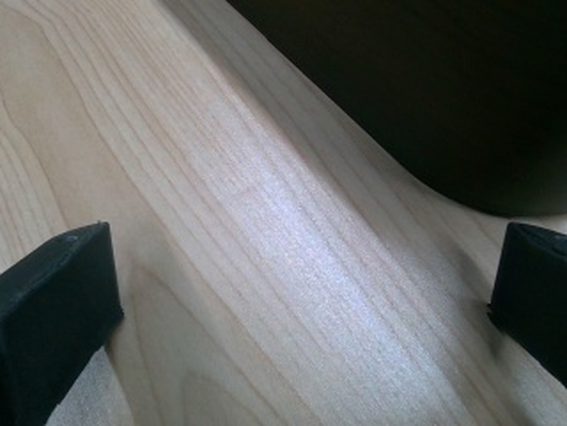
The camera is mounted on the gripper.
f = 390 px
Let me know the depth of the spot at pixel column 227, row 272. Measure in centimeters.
The spot at pixel column 227, row 272 sits about 9.9cm away.
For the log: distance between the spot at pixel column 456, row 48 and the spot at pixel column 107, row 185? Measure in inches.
Straight line: 3.8in.
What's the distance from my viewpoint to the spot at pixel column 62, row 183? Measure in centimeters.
11.1cm or so.
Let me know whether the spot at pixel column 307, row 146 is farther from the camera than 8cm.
Yes.
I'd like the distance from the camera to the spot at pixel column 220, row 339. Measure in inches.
Looks like 3.6in.
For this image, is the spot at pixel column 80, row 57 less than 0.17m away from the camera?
Yes.
